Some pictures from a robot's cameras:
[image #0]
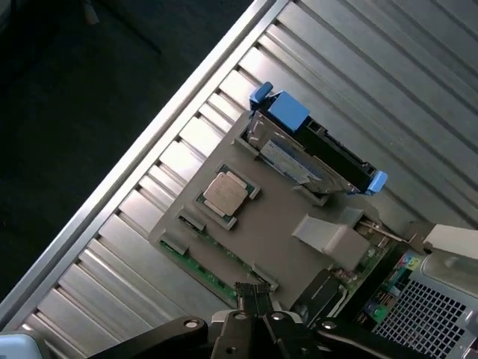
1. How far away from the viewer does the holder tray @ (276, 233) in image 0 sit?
Roughly 367 millimetres.
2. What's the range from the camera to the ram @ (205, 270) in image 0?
Roughly 356 millimetres.
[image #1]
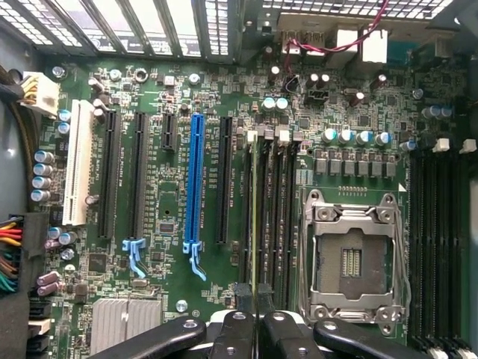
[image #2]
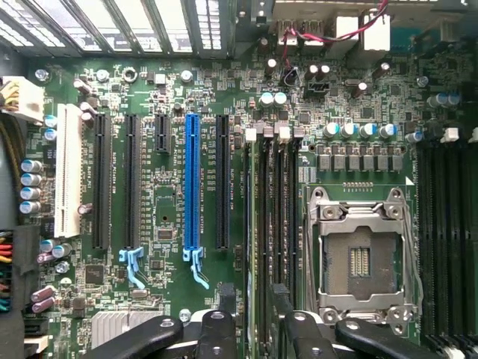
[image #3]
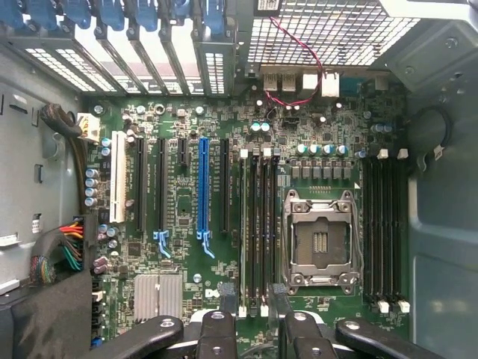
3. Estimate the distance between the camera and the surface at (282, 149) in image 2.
Roughly 203 millimetres.
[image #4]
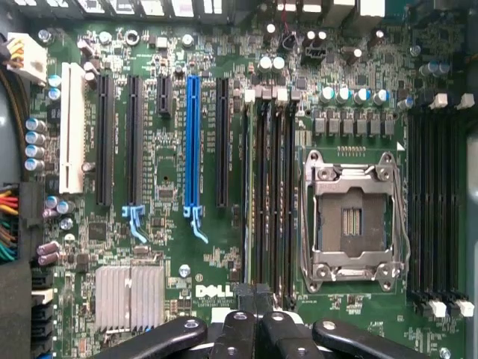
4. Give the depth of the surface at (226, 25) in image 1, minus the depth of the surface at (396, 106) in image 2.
-40 millimetres.
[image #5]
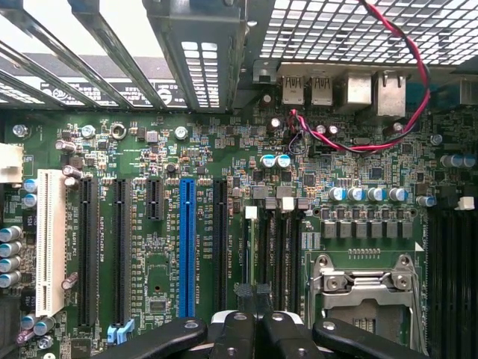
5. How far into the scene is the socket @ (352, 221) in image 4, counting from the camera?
Roughly 218 millimetres.
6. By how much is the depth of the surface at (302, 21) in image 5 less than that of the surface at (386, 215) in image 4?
100 millimetres.
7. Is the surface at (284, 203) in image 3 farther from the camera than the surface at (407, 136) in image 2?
Yes.
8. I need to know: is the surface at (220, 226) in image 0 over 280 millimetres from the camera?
Yes.
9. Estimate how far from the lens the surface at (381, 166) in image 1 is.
Roughly 219 millimetres.
